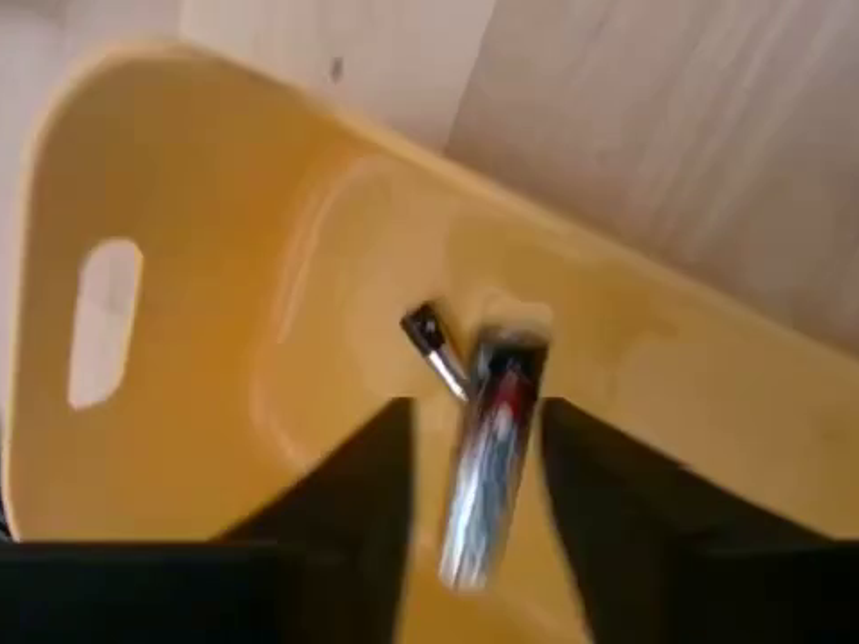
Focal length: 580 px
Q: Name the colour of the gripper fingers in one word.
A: Black
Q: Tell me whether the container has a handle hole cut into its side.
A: Yes, there is an oblong handle hole in its side.
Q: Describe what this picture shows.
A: A dark gripper is over a yellow-orange bin on a pale wood-look surface, with two black and silver cylinders that look like batteries in view.
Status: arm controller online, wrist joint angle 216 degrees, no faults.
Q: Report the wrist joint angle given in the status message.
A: 216 degrees
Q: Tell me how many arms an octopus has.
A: An octopus has eight arms.
